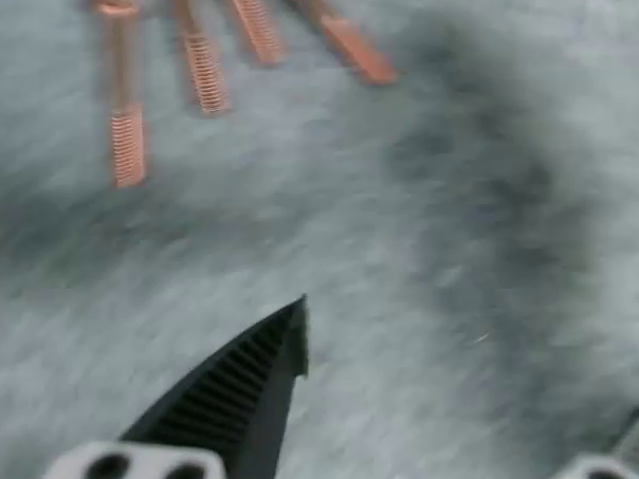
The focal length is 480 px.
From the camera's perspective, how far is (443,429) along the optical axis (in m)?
0.196

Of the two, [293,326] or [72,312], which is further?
[72,312]

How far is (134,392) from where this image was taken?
18.7 centimetres

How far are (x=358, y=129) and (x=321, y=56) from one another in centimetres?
3.2

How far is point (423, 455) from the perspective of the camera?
0.196 metres

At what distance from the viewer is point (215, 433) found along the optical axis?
86mm

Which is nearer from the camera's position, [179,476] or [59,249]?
[179,476]

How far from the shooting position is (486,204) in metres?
0.193

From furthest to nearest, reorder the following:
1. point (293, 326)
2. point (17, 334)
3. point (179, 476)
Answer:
point (17, 334)
point (293, 326)
point (179, 476)

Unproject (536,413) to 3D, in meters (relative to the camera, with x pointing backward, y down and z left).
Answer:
(-0.198, 0.072, -0.090)

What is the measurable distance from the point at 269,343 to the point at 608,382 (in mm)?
163

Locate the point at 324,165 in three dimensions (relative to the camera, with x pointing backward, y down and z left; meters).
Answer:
(-0.189, -0.029, -0.002)

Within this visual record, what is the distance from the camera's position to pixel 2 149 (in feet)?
0.593

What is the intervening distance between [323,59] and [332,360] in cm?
11.9

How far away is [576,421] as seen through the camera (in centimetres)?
19.9

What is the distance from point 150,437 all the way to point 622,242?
19.5 cm

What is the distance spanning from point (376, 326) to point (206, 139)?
10.0 centimetres

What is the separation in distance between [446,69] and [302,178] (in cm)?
7.2

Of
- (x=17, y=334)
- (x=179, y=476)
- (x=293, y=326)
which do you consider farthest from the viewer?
(x=17, y=334)

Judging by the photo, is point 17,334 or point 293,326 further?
point 17,334

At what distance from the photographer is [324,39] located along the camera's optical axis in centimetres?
18.7

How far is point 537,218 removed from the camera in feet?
0.637

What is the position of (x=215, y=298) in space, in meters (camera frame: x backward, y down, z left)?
(-0.188, 0.023, 0.041)
